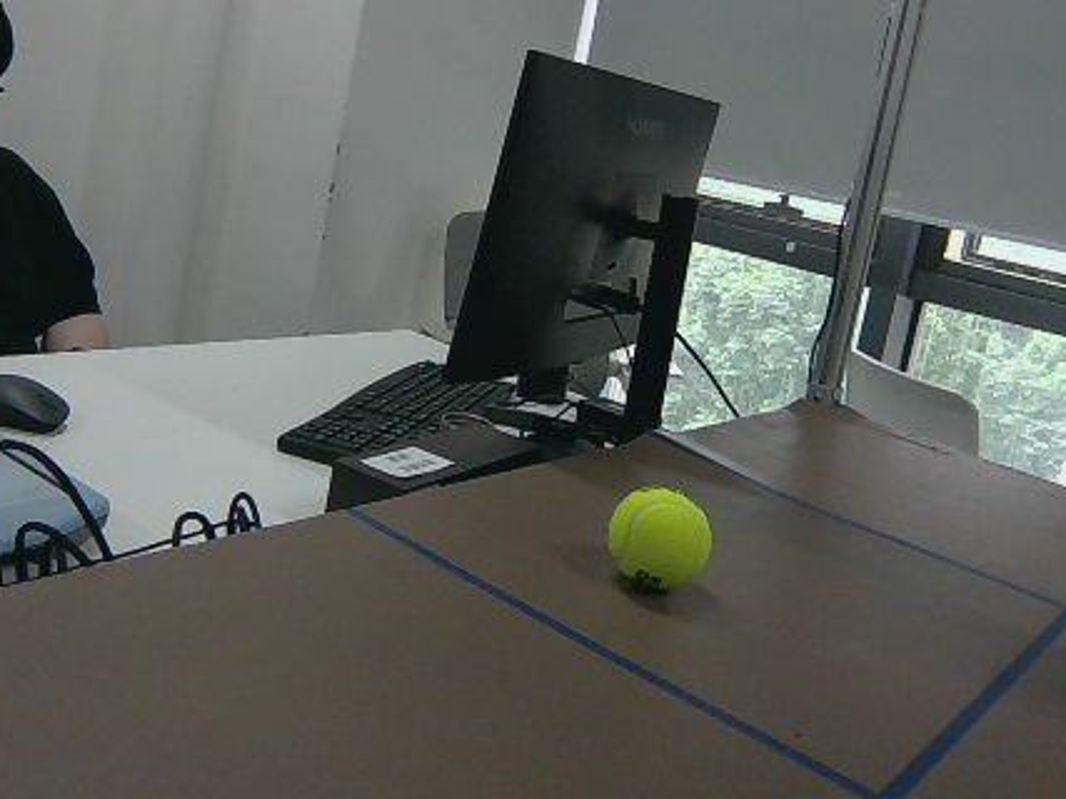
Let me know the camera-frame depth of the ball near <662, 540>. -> 0.76m.
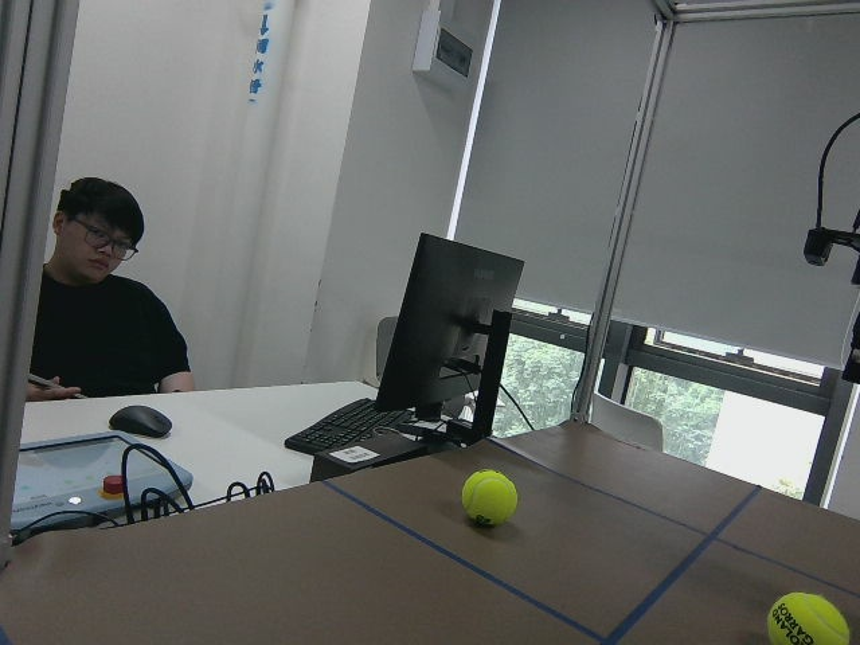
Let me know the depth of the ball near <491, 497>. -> 0.76m.
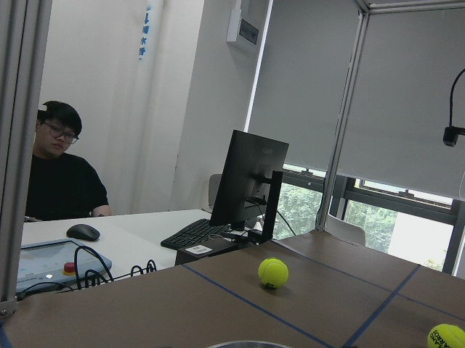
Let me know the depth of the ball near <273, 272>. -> 0.76m.
